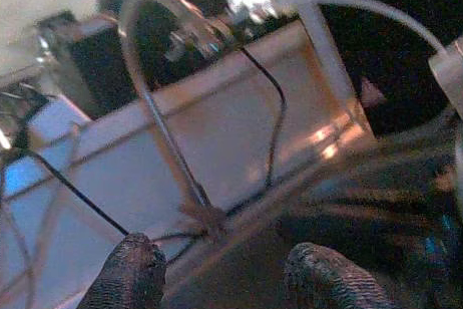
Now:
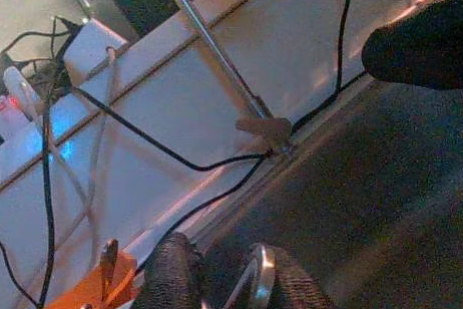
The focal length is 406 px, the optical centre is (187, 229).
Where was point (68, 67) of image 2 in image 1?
[31, 132]
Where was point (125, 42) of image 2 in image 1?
[88, 120]
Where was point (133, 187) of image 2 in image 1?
[75, 249]
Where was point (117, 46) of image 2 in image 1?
[81, 123]
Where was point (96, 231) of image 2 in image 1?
[33, 288]
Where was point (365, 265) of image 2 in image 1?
out of view
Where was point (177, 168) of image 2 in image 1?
[119, 236]
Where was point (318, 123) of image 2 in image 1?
[247, 213]
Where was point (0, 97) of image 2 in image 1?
out of view
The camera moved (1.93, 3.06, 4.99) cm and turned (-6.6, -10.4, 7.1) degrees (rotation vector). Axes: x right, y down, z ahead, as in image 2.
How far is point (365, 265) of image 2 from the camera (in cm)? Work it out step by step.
Same point in image 1: out of view, so can't triangulate
Estimated depth: about 50.0 cm
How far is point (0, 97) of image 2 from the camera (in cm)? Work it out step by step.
Same point in image 1: out of view, so can't triangulate
Estimated depth: about 53.5 cm
